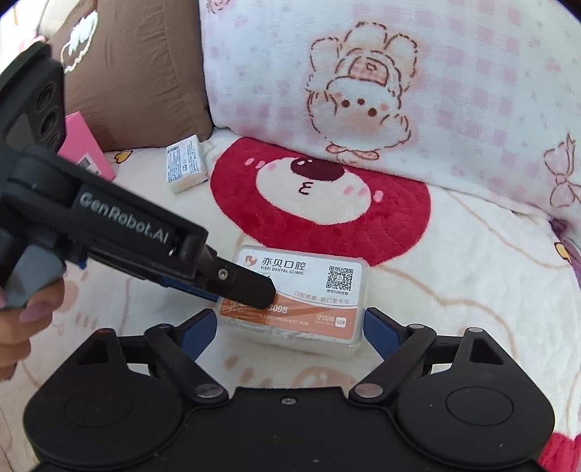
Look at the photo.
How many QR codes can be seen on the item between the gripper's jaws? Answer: One QR code
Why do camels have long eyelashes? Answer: Their long eyelashes help keep blowing sand out of their eyes.
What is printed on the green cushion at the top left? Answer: The cushion is brown, not green.
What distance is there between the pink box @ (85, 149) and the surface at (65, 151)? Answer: Around 29 mm
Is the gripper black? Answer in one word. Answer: Yes
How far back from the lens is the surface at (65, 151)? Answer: Around 212 mm
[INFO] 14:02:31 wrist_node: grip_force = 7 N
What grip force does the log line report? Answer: 7 N
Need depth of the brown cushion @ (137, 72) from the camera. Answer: Around 235 mm
